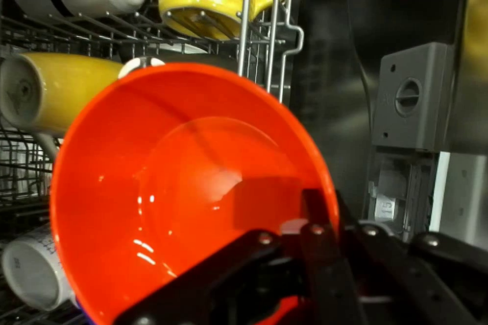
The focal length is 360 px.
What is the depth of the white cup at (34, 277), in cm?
35.5
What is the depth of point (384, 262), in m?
0.10
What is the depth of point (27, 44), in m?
0.42
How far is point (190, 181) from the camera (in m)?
0.20
